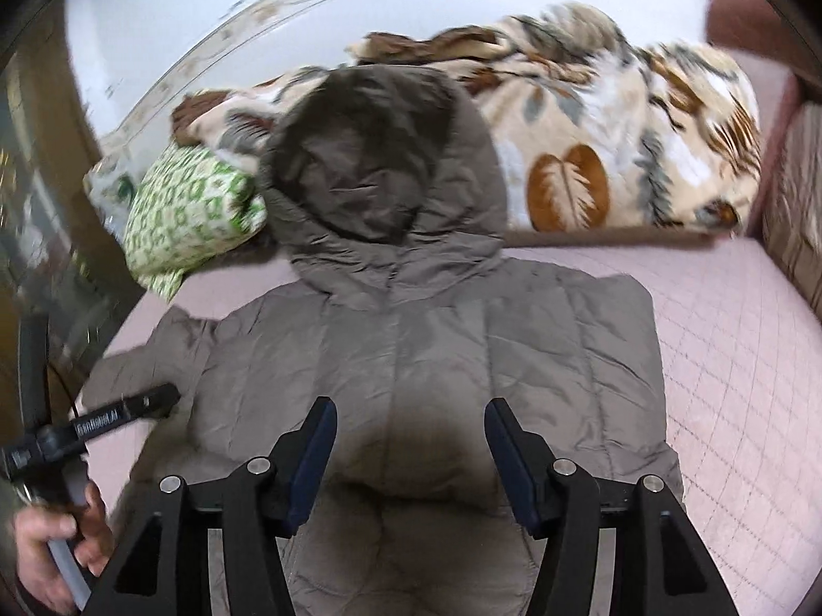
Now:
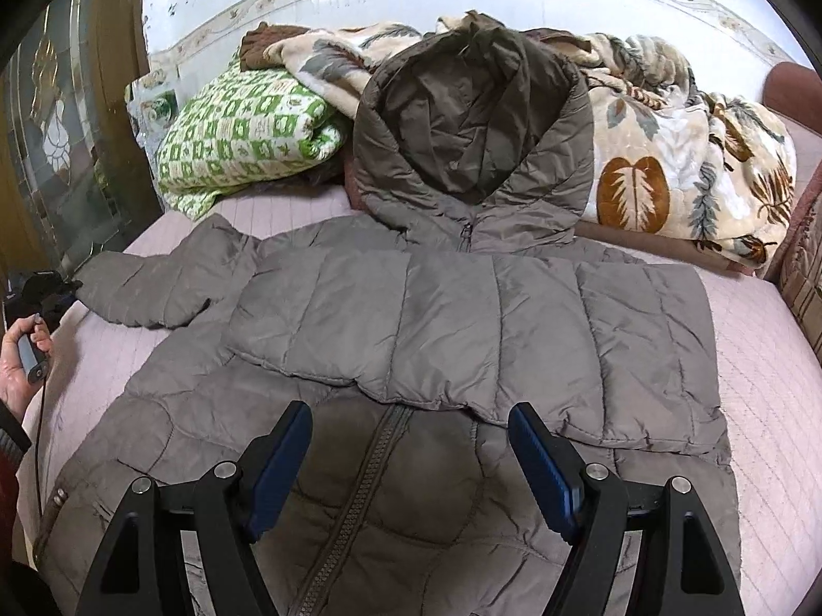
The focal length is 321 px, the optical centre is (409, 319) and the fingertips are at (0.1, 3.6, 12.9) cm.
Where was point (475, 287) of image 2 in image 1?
[371, 361]
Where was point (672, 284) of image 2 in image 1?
[597, 308]
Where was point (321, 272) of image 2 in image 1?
[251, 363]
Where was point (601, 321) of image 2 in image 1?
[504, 374]
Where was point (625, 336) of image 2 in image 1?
[529, 390]
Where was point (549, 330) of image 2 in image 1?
[439, 399]
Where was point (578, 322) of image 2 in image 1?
[475, 382]
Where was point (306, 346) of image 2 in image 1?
[243, 437]
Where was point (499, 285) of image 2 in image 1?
[396, 354]
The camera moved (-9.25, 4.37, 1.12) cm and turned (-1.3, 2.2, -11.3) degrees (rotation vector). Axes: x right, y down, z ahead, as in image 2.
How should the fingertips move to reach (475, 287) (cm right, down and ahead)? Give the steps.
Match in image 1: (371, 361)
Lens distortion: small
Corrected for the turn = (371, 361) rotated by (1.3, -2.2, 11.3) degrees = (352, 344)
Disparity in x = 352 - 475 = -123 px
Pixels from centre = 352 - 409 = -57 px
Depth = (focal length * move right - pixels from centre * move ahead) / disparity = (321 * (-9.25) - (-57) * 1.12) / (-123) = (-2969.25 - (-63.84)) / (-123) = -2905.41 / (-123) = 23.6 cm
Right of the camera = (x - centre x) * depth / focal length = (475 - 409) * 23.6 / 321 = 4.9 cm
Down from the camera = (y - centre y) * depth / focal length = (287 - 319) * 23.6 / 321 = -2.4 cm
Offset = (right, down, depth) - fingertips = (4.9, -2.4, 23.6) - (0.1, 3.6, 12.9) = (4.8, -6.0, 10.7) cm
Between the fingers? no
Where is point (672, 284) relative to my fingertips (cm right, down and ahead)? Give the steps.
Match in image 1: (597, 308)
Lens distortion: too large to triangulate
Depth by eye ~ 21.1 cm
Right of the camera ~ 23.1 cm
Down from the camera ~ -3.0 cm
Offset = (right, down, depth) - fingertips = (23.1, -3.0, 21.1) - (0.1, 3.6, 12.9) = (23.0, -6.6, 8.2) cm
Between the fingers? no
